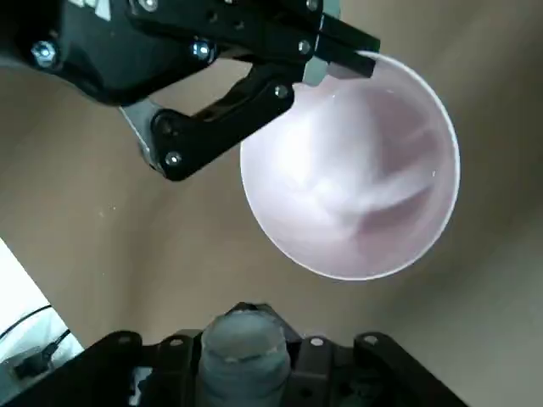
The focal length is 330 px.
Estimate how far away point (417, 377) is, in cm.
8.1
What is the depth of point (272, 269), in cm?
39.8
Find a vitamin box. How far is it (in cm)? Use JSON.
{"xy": [243, 338], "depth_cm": 9.9}
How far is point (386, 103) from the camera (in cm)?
18.7
